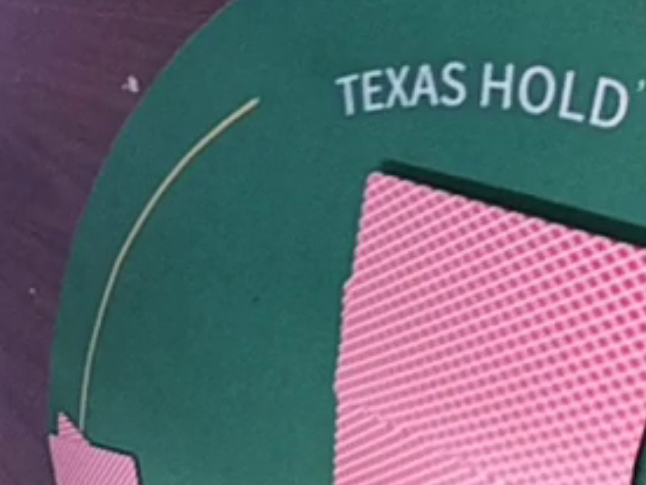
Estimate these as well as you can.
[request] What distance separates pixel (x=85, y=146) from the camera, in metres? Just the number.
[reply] 0.336
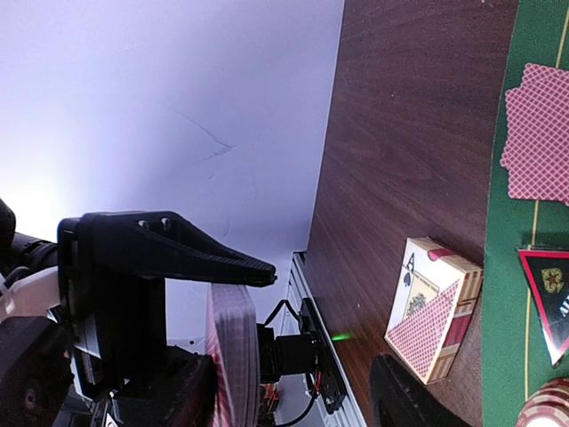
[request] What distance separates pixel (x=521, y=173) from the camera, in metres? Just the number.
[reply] 0.130
